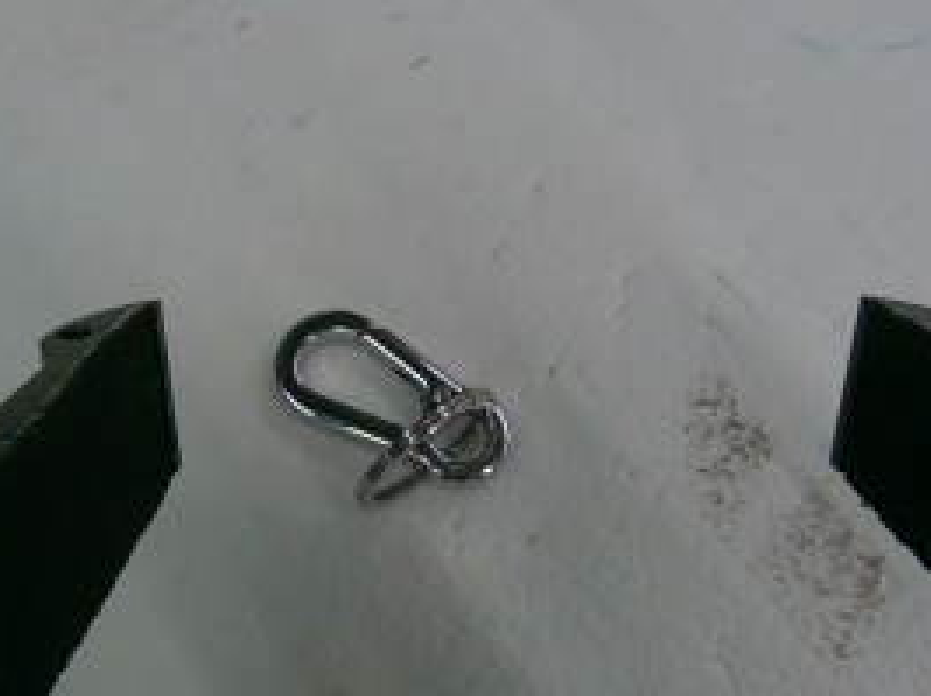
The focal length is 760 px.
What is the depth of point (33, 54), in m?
0.18
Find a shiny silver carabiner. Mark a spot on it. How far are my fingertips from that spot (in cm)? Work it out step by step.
Where the fingertips would meet: at (482, 347), depth ≈ 11.2 cm
Shiny silver carabiner: at (414, 449), depth ≈ 14.6 cm
Forward = object depth - fingertip depth = 14.6 - 11.2 = 3.4 cm
Right of the fingertips ≈ -1.0 cm
Down from the fingertips ≈ 2.1 cm
Distance = √(forward² + right² + down²) = √(3.4² + (-1.0)² + 2.1²) = 4.1 cm
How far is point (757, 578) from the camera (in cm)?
14.4
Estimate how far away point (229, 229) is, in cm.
16.9
